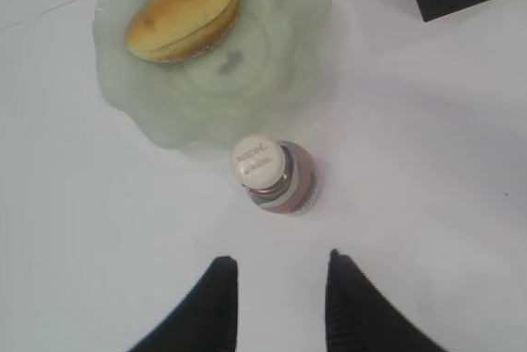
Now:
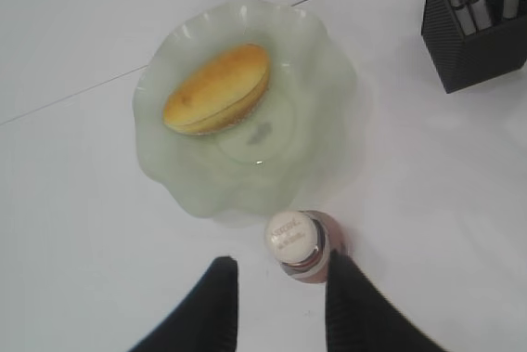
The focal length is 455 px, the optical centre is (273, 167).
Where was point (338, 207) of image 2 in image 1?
[309, 139]
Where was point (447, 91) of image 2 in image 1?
[425, 19]
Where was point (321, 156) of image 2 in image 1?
[293, 87]
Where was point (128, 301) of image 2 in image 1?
[96, 233]
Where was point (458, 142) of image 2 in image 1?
[433, 73]
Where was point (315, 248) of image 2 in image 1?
[283, 175]
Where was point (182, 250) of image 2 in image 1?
[150, 182]
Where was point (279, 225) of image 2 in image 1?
[246, 149]
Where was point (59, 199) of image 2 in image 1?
[19, 129]
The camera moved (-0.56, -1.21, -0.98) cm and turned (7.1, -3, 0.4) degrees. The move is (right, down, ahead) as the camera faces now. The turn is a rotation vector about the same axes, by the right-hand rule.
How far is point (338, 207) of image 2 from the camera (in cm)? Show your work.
Match in image 1: (309, 139)
Lens distortion: small
Without the rotation = (309, 139) rotated by (-7.1, 3, -0.4) degrees = (333, 195)
Parallax in y = 195 − 207 = -12 px
Pixels from centre = 195 − 167 = 28 px
Depth = (focal length × move down − pixels from centre × move ahead) / parallax = (455 × (-1.21) − 28 × (-0.98)) / (-12) = (-550.55 − (-27.44)) / (-12) = -523.11 / (-12) = 43.6 cm
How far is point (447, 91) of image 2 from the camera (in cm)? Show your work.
Match in image 1: (425, 19)
Lens distortion: small
Without the rotation = (425, 19) rotated by (-7.1, 3, -0.4) degrees = (446, 76)
Parallax in y = 76 − 91 = -15 px
Pixels from centre = 76 − 167 = -91 px
Depth = (focal length × move down − pixels from centre × move ahead) / parallax = (455 × (-1.21) − (-91) × (-0.98)) / (-15) = (-550.55 − 89.18) / (-15) = -639.73 / (-15) = 42.6 cm
